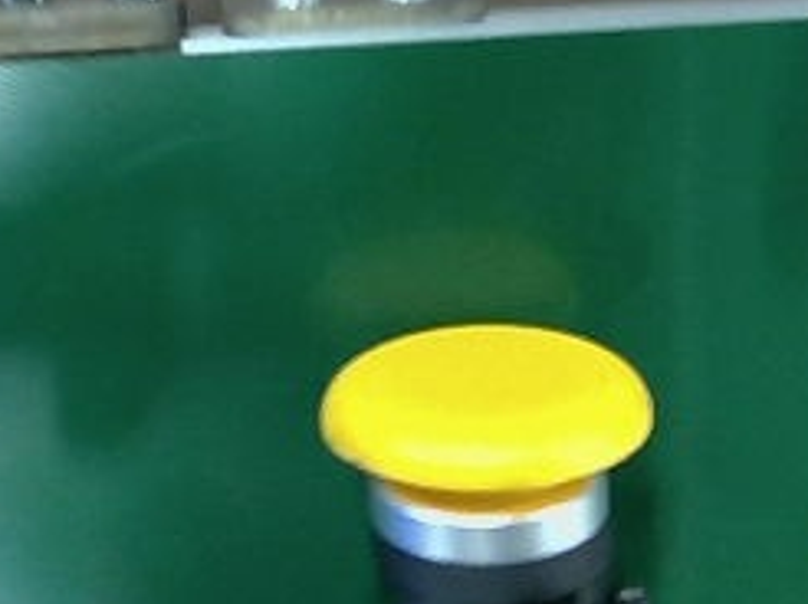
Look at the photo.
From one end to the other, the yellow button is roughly 4.2 cm.
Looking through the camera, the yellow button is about 19.1 cm away.
